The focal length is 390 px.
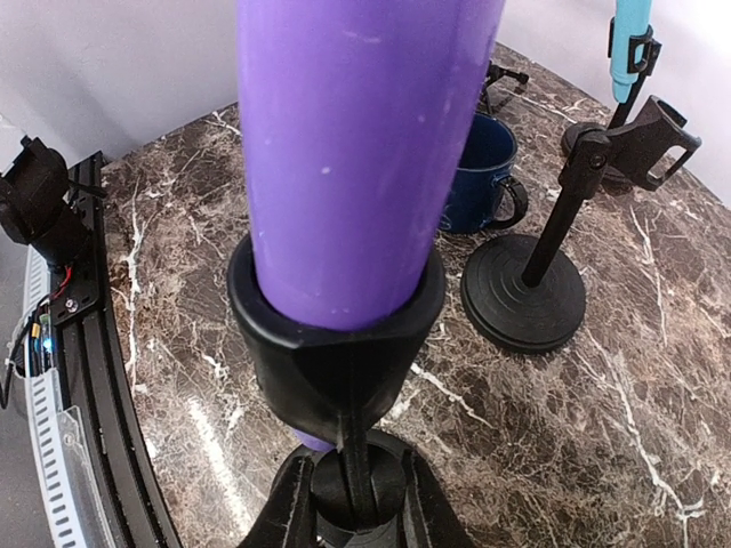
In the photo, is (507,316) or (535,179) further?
(535,179)

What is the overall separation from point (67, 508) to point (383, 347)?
344 millimetres

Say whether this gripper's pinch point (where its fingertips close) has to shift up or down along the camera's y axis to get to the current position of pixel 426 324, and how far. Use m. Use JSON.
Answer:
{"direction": "up", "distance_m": 0.043}

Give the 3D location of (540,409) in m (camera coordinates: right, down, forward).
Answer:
(0.139, 0.101, 0.259)

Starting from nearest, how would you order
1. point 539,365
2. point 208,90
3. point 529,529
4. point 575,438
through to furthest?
point 529,529, point 575,438, point 539,365, point 208,90

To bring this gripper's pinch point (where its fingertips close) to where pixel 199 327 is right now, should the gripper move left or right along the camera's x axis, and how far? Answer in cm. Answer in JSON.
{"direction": "left", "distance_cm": 13.6}

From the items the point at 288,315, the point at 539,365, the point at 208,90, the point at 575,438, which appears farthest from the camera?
the point at 208,90

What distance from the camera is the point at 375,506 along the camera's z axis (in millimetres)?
69

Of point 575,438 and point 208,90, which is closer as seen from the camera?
point 575,438

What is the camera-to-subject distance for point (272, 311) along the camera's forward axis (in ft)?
0.229

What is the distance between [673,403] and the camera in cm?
24.1

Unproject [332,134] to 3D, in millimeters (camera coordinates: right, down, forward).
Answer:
(-3, -16, 44)

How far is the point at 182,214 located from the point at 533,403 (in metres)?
0.391

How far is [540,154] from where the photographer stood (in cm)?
41.3

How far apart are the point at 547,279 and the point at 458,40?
30.0 centimetres

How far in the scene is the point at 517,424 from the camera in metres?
0.255

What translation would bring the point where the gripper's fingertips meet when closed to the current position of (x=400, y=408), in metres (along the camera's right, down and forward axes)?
(0.033, 0.045, 0.178)

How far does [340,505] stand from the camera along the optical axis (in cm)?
7.0

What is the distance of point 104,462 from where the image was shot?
0.837 ft

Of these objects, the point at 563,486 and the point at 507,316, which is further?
the point at 507,316

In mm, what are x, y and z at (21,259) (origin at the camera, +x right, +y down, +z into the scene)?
(-448, -20, 392)

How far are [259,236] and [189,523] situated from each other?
0.894ft

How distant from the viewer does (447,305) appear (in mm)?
316

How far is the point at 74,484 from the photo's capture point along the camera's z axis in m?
0.238

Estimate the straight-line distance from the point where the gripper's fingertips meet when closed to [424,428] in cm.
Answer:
18.4

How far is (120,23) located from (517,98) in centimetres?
56.4

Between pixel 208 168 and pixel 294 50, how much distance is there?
1.485ft
